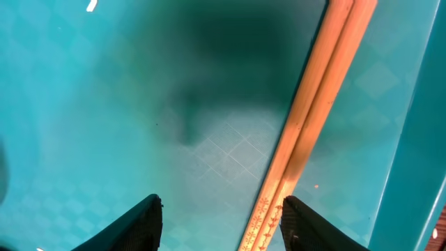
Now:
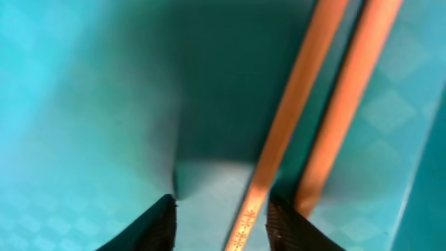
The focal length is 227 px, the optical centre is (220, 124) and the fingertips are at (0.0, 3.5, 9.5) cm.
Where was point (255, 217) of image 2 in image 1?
[268, 204]
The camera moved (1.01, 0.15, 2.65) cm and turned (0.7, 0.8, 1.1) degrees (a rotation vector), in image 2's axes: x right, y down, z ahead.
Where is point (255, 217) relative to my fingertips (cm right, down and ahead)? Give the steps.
Match in image 1: (268, 204)
Lens distortion: small
Without the rotation = (268, 204) rotated by (-0.7, -0.8, -1.1) degrees = (266, 206)
Parallax in x = 266 - 255 = 11 px
Pixels from centre = 266 - 220 = 46 px
Depth = (focal length * move right - pixels from centre * move ahead) / parallax = (227 * 1.01 - 46 * 2.65) / 11 = (229.27 - 121.9) / 11 = 107.37 / 11 = 9.8 cm
Right of the camera = (x - centre x) * depth / focal length = (255 - 220) * 9.8 / 227 = 1.5 cm
Down from the camera = (y - centre y) * depth / focal length = (217 - 124) * 9.8 / 227 = 4.0 cm
Offset = (right, down, depth) - fingertips = (1.5, 4.0, 9.8) - (0.0, 3.5, 9.5) = (1.5, 0.5, 0.3) cm
Between the fingers? yes
